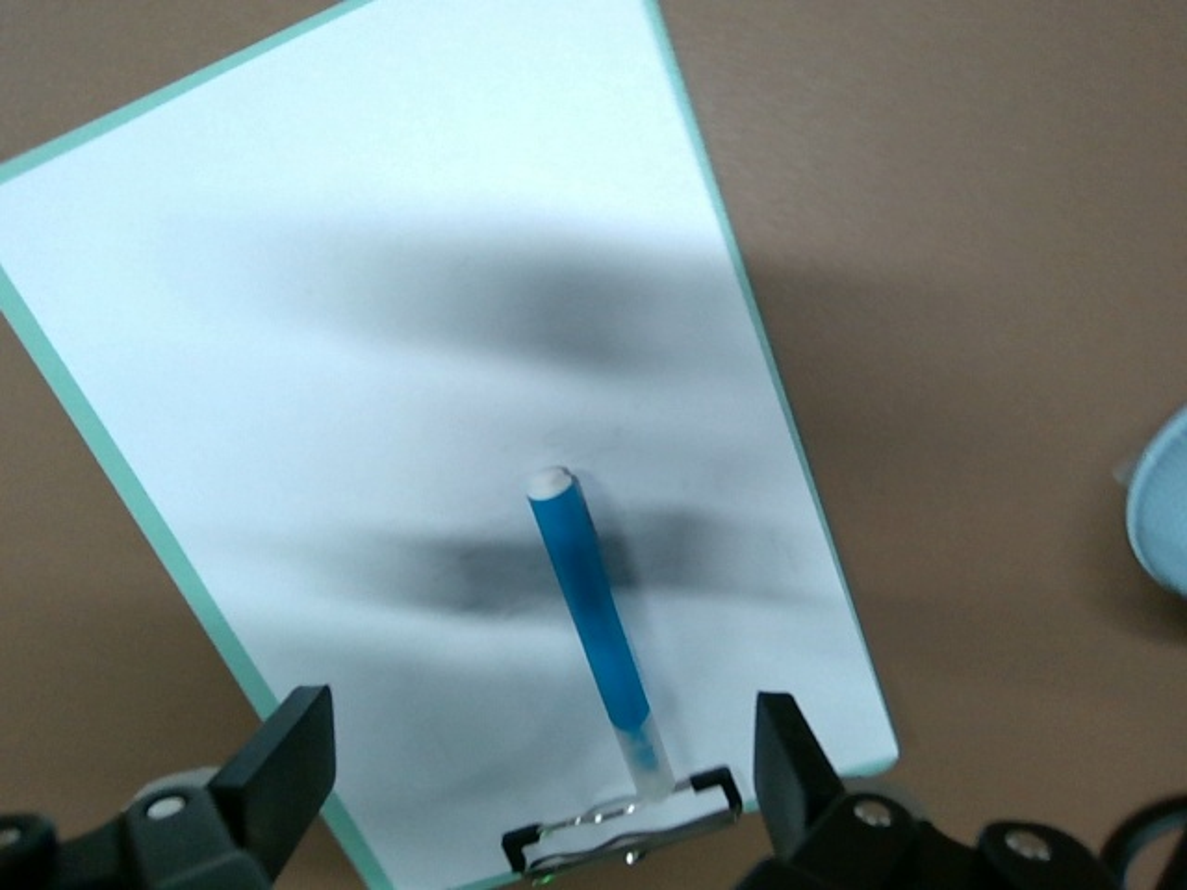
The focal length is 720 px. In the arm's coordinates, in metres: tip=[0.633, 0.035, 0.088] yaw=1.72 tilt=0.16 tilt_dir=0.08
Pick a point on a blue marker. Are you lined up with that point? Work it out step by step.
Blue marker: at (553, 492)
Spot straight below the gripper: (565, 566)
Gap right in the image ~ -0.002 m
Gap up in the image ~ 0.025 m
Image right, in the arm's axes = (cos(yaw), sin(yaw)) = (cos(1.72), sin(1.72)) = (-0.149, 0.989)
Image up, in the arm's axes = (-sin(yaw), cos(yaw)) = (-0.989, -0.149)
Move = gap right * image right + gap up * image up = -0.002 * (-0.149, 0.989) + 0.025 * (-0.989, -0.149) = (-0.024, -0.006) m
Goal = tip + move = (0.633, 0.035) + (-0.024, -0.006) = (0.609, 0.029) m
Length of the move = sqrt((-0.024)**2 + (-0.006)**2) = 0.025 m
Lined up (within 0.02 m)? 0.025 >= 0.02, so no
